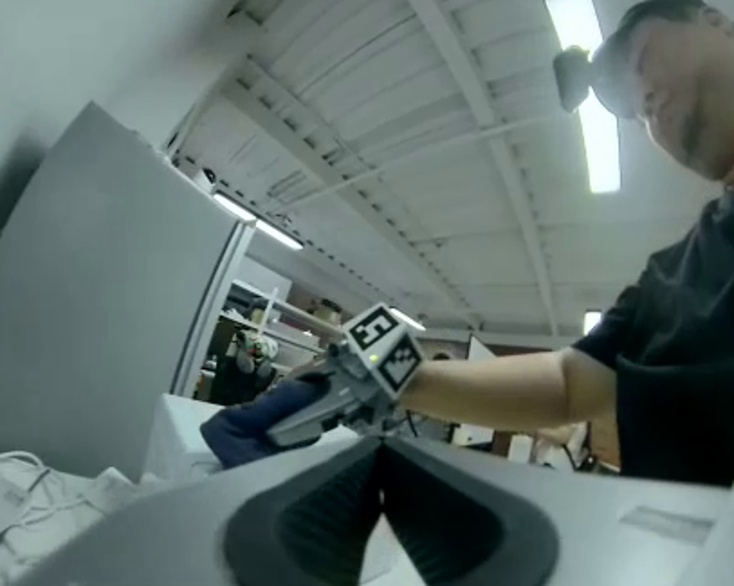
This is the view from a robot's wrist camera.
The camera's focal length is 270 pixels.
(1) What is the depth value of the point at (161, 356)? (in m) Number only.
Solution: 0.58
(2) how far the point at (374, 177) from the point at (500, 238)
(in m) Number only.
Solution: 1.48
(3) Between the point at (403, 65) and the cloth at pixel (253, 426), what's the distance? (in m) Number only.
Solution: 1.97
(4) Depth to the point at (210, 375), please. (in m) Number only.
Solution: 1.91
(5) Tell me how far into the scene the cloth at pixel (253, 426) sits, measured from the camera. (in m) Number only.
Solution: 0.23
(6) The point at (500, 238) — depth? (in m) Number only.
Solution: 2.74
(7) Along the viewing direction, how far away is the point at (403, 65)? (in m) Number only.
Solution: 1.41
(8) Is the point at (536, 76) more than 0.5 m from where the picture was taken? Return a boolean.
Solution: True
